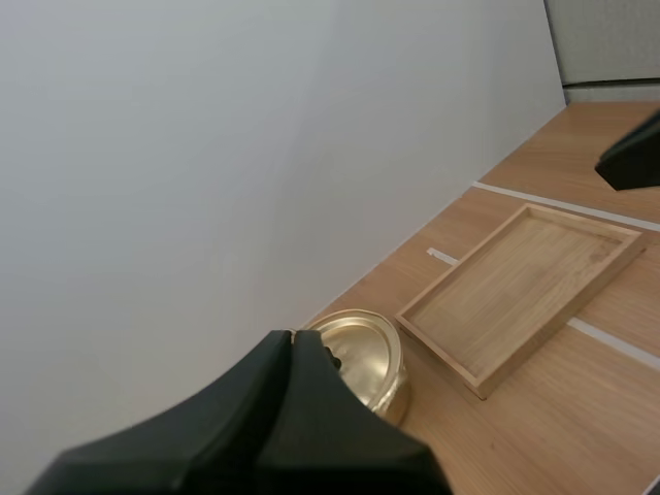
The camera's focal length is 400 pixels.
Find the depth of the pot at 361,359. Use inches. around 17.6 in
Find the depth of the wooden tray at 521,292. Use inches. around 19.2 in
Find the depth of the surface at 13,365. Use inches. around 19.3 in
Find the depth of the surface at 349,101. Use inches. around 22.5 in
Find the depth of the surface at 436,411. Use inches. around 17.1 in
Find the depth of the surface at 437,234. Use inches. around 26.3 in
